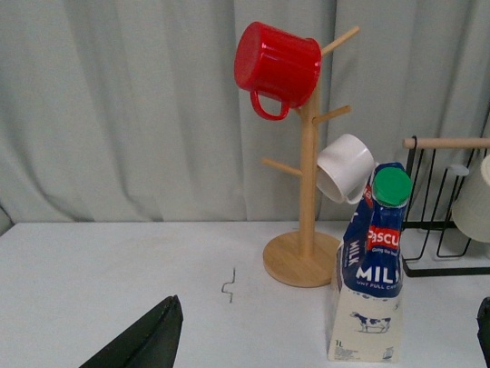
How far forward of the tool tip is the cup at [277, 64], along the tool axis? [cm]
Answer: 30.7
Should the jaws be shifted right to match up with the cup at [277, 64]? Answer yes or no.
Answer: no
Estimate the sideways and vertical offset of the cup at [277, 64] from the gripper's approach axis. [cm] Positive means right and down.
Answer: [-2.1, -2.8]
